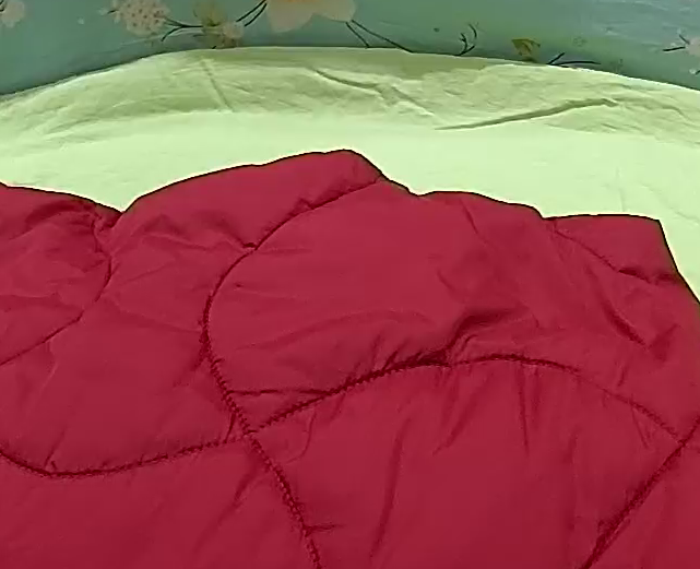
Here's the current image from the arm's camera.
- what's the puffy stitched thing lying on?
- a pale green cloth
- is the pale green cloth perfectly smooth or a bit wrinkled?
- a bit wrinkled
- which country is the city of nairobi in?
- kenya
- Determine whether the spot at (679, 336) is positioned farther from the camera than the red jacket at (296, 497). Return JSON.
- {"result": true}
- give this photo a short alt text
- red quilted fabric on a pale green sheet
